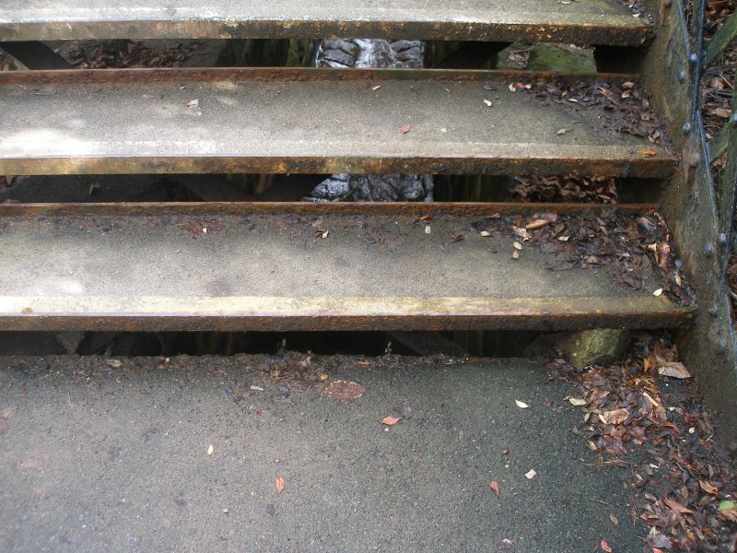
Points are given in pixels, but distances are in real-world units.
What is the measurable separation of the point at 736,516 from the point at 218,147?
2.65 m

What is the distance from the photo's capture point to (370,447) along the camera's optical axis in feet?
8.63

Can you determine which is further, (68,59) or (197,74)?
(68,59)

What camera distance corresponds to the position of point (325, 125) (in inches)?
123

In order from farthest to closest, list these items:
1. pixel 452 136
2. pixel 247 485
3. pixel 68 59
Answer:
1. pixel 68 59
2. pixel 452 136
3. pixel 247 485

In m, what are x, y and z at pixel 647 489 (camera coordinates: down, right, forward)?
(0.84, 1.10, 2.49)

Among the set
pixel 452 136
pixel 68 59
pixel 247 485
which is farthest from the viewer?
pixel 68 59

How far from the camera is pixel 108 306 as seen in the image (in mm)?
2719

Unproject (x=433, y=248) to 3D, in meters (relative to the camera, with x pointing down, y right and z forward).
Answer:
(-0.13, 0.31, 3.02)

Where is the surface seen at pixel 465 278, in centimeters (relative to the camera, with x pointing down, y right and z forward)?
(1, 44, 288)

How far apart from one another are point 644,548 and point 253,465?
4.99 ft

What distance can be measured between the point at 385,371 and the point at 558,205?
121 centimetres

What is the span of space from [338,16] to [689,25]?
1.70m

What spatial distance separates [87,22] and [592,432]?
3.09 metres

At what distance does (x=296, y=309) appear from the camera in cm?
271

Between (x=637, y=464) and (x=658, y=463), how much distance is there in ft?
0.28

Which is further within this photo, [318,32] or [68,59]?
[68,59]

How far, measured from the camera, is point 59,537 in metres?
2.33

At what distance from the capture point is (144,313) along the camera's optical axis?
269 centimetres

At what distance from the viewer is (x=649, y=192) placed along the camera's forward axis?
3.19m

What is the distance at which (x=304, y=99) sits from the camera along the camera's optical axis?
3.30m

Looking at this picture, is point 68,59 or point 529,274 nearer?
point 529,274

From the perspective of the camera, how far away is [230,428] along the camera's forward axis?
8.82 ft
